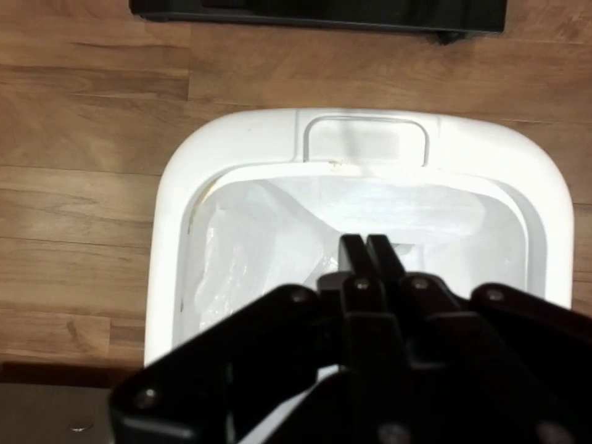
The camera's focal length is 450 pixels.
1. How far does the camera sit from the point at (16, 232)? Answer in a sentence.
The range from the camera to the point at (16, 232) is 936 millimetres.
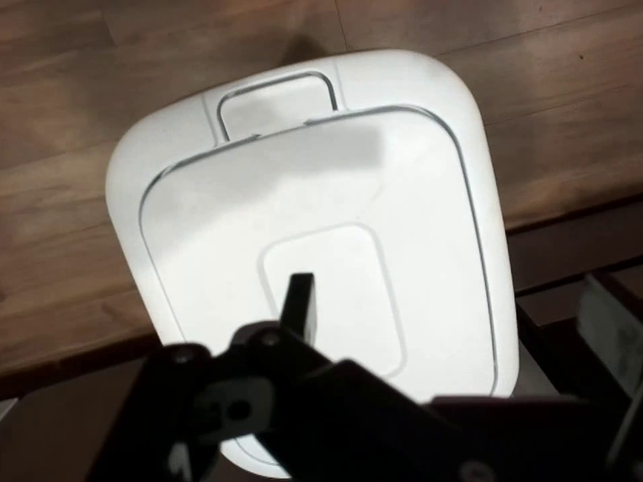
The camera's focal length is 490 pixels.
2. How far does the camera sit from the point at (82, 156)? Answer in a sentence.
The range from the camera to the point at (82, 156) is 959 millimetres.
